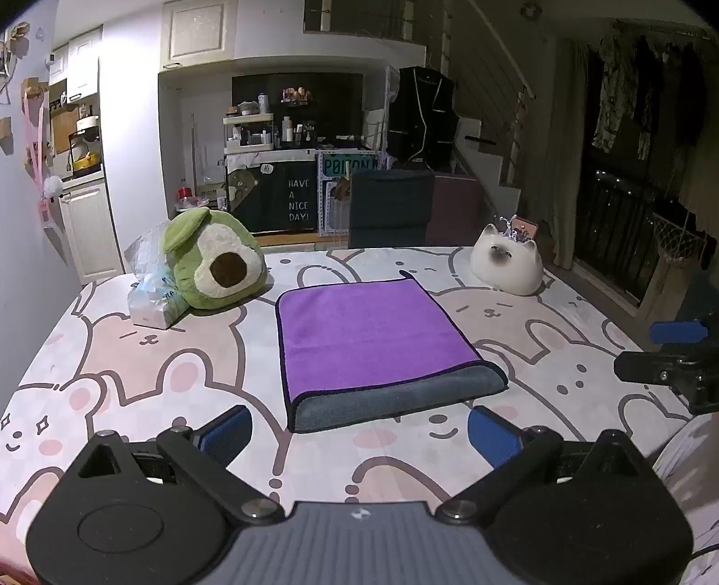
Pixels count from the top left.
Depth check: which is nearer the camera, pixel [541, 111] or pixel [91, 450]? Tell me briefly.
Pixel [91, 450] is closer.
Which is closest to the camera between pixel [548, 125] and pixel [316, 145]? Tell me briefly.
pixel [316, 145]
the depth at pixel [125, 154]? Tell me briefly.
It's 1.69m away.
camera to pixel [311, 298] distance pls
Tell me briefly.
Approximately 0.62m.
